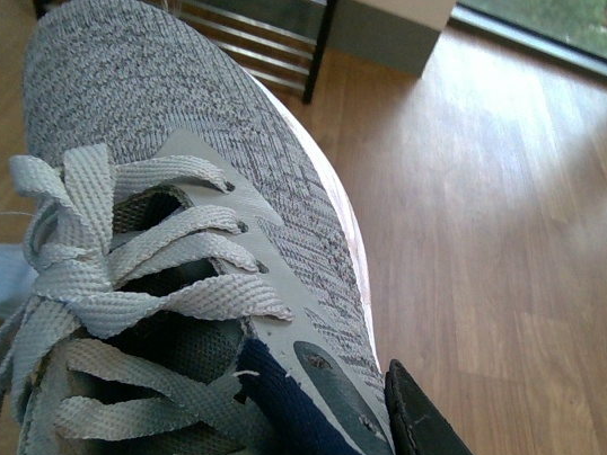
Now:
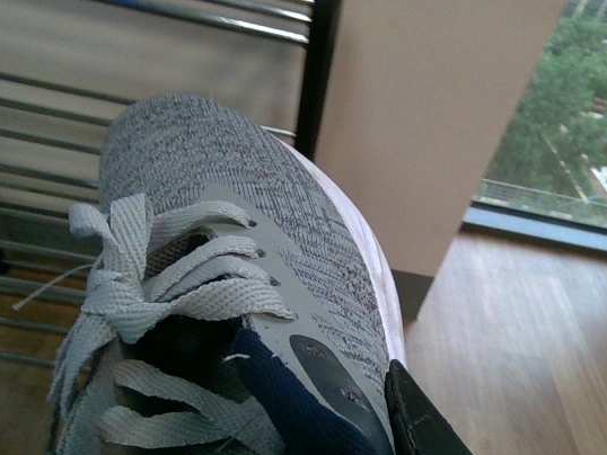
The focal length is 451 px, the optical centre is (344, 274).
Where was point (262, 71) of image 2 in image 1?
out of view
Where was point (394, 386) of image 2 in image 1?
on the gripper
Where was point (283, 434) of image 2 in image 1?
on the gripper
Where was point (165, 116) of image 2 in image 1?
moved
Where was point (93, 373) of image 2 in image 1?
on the gripper
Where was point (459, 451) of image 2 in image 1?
on the gripper
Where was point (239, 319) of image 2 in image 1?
on the gripper
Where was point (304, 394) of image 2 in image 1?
on the gripper
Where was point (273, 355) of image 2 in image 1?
on the gripper
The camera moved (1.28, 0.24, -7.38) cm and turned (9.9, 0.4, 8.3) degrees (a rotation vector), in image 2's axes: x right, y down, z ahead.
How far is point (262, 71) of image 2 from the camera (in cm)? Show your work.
Same point in image 1: out of view, so can't triangulate
Depth by eye ≈ 51.1 cm
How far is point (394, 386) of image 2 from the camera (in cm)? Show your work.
Same point in image 1: it moves with the camera, so can't triangulate
Depth by eye ≈ 8.2 cm
